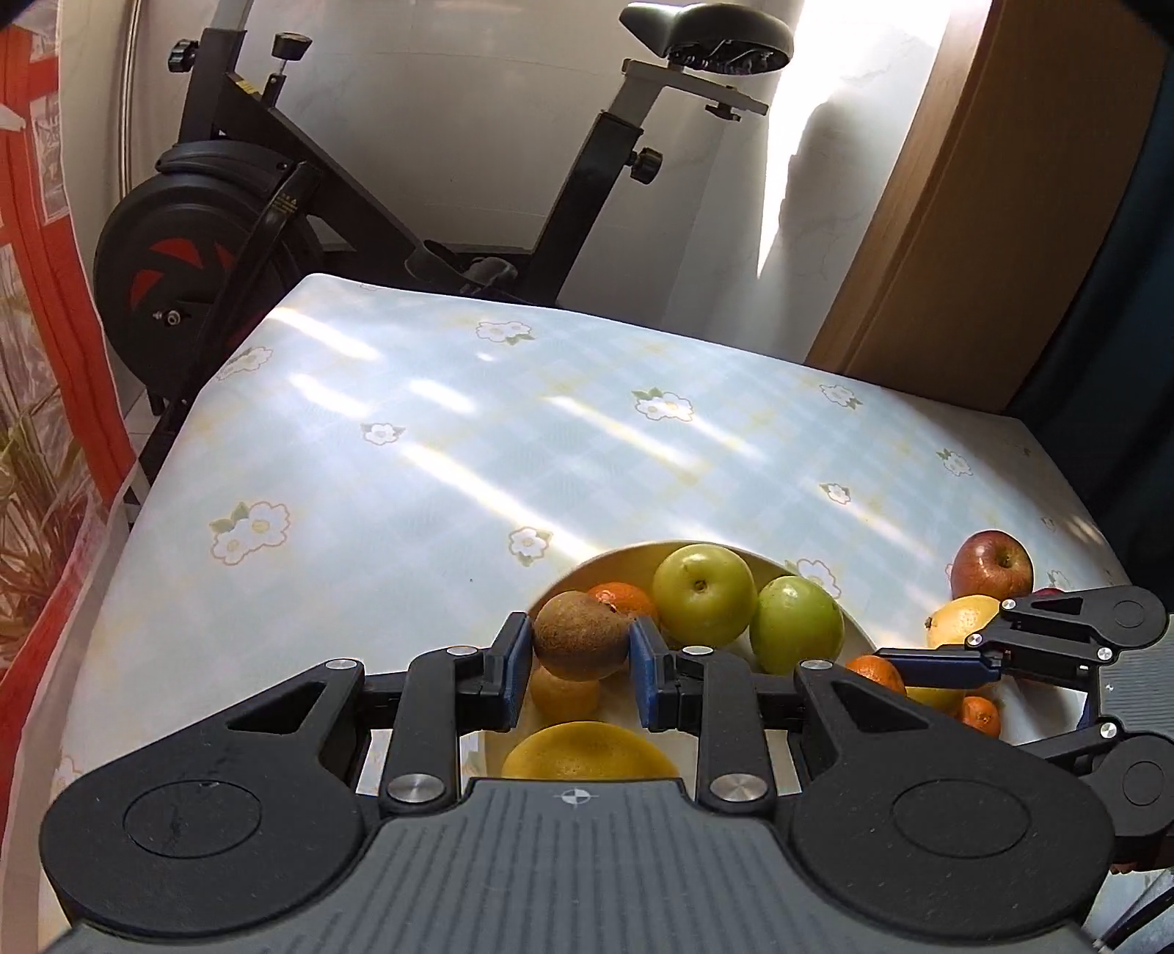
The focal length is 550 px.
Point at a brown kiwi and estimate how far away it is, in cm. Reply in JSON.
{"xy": [580, 637], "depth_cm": 14.2}
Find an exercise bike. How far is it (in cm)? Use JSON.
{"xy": [205, 246], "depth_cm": 60.8}
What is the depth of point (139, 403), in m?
0.87
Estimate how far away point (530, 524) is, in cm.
28.1
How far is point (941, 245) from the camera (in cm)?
40.8
